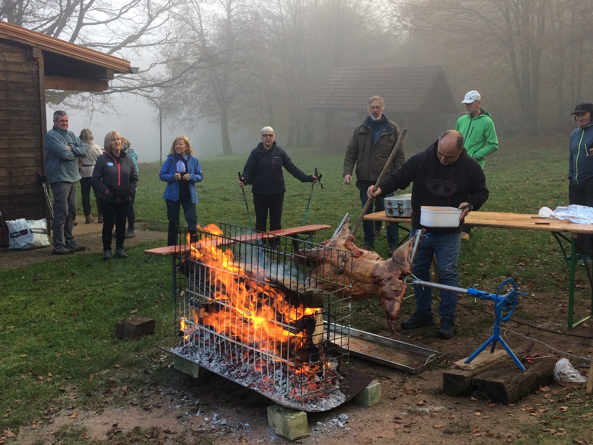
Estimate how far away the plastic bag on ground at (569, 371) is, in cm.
525.0
